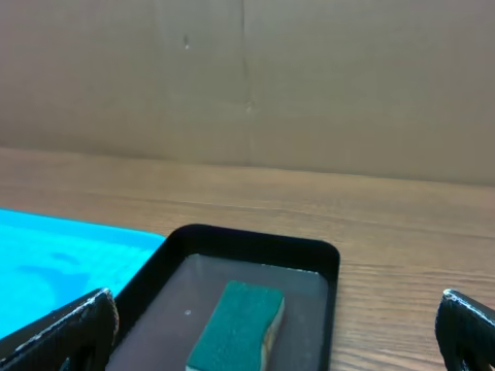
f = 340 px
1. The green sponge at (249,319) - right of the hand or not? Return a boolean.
False
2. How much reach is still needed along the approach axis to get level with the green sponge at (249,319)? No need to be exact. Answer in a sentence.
The gripper's remaining advance to be level with the green sponge at (249,319) is 14 centimeters.
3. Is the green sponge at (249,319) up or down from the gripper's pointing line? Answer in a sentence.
For pointing at the green sponge at (249,319), the required vertical shift in the gripper frame is down.
